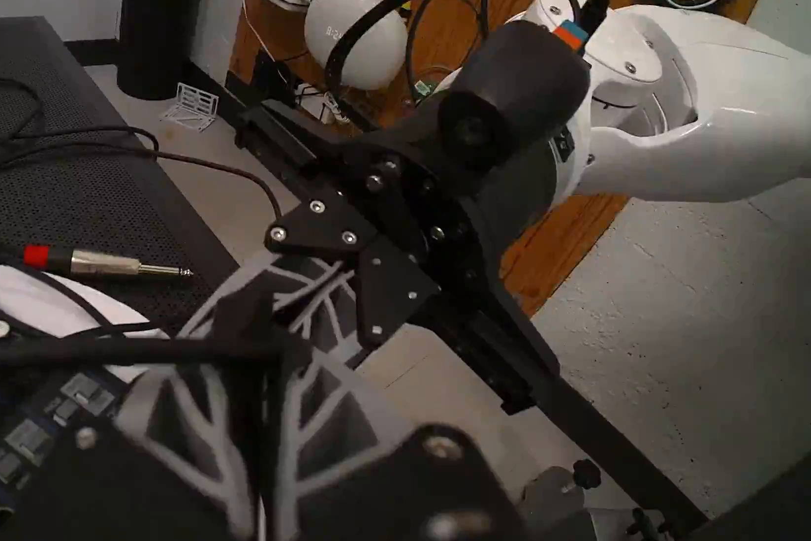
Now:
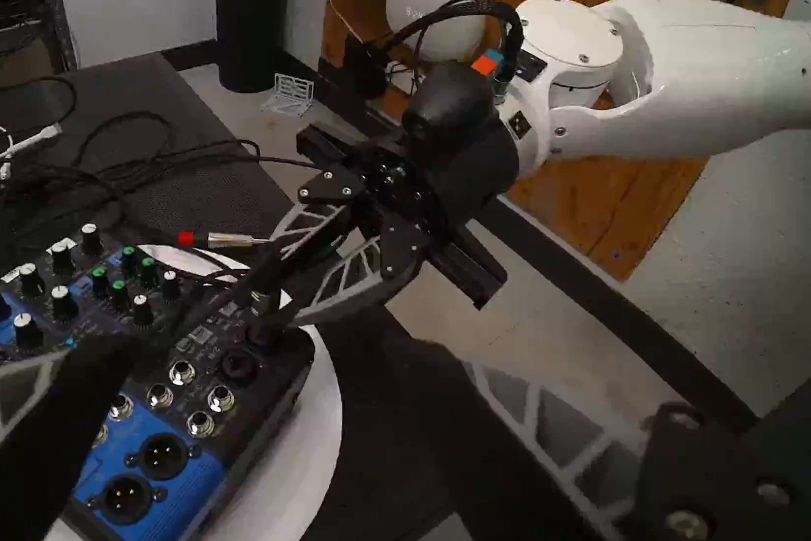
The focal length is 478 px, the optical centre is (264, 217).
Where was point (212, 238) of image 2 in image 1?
[77, 259]
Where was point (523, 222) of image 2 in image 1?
hidden
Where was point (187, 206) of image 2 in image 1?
[48, 209]
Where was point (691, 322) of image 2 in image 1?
[589, 371]
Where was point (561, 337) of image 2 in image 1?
[457, 381]
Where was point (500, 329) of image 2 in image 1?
[399, 370]
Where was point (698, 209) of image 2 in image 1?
[605, 259]
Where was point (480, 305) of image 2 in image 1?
[527, 403]
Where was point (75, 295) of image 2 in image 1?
out of view
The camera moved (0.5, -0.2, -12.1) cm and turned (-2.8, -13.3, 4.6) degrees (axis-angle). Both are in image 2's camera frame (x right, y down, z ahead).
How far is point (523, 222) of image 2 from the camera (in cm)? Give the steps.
Match in image 1: hidden, so can't triangulate
Depth ≈ 121.0 cm
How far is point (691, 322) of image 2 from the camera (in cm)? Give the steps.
Match in image 1: (589, 371)
Lens distortion: too large to triangulate
Depth ≈ 91.3 cm
